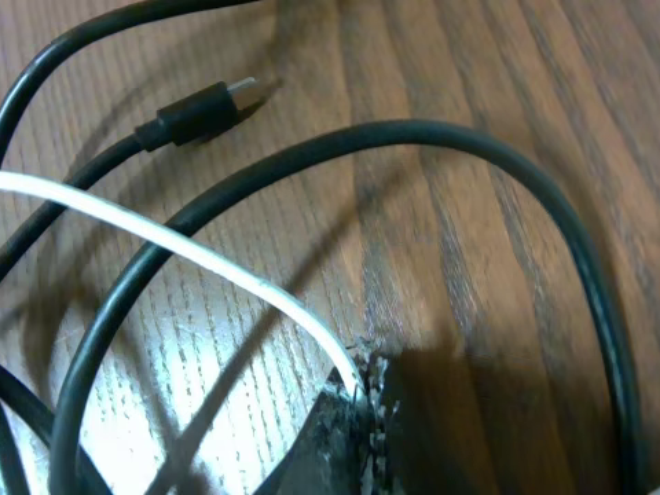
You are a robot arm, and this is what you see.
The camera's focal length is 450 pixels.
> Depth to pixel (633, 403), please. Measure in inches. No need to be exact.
3 inches
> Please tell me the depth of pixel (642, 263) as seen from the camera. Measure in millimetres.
90 millimetres
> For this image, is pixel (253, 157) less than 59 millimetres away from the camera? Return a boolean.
false
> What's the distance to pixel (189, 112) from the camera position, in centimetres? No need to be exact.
11 centimetres
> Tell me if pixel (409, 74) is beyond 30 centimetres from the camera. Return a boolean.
false
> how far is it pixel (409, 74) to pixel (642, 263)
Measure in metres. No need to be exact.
0.07 metres
